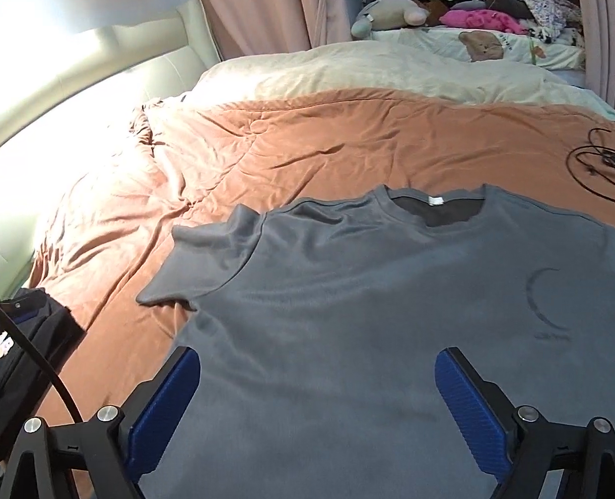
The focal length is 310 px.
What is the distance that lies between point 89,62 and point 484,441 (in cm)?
134.3

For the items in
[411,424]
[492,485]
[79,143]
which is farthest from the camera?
[79,143]

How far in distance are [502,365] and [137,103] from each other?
1.299m

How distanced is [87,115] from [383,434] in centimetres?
117.1

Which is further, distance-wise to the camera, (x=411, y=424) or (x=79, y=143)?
(x=79, y=143)

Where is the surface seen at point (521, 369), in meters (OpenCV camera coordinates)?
(0.206, 0.115, 0.231)

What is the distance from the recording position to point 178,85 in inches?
44.60

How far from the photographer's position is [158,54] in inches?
40.84

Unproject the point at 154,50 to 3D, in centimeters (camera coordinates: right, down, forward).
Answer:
(-66.2, -86.3, 102.0)

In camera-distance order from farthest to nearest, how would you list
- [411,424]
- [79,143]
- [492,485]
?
[79,143]
[411,424]
[492,485]

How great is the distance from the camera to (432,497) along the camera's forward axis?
0.171 m

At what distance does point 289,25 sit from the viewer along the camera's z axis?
1.102 m

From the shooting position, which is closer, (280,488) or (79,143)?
(280,488)

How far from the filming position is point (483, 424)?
65 millimetres

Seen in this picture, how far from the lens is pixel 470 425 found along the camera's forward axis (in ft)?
0.237

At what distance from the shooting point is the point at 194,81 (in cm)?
120.2

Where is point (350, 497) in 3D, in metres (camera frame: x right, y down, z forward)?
(0.034, 0.203, 0.194)

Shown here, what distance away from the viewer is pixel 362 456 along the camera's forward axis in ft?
0.733

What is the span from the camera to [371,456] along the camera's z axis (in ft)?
0.725

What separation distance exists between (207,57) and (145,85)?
1.320 ft

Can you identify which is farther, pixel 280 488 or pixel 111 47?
pixel 111 47

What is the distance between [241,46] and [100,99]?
72.8 cm

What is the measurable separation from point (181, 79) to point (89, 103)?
468mm
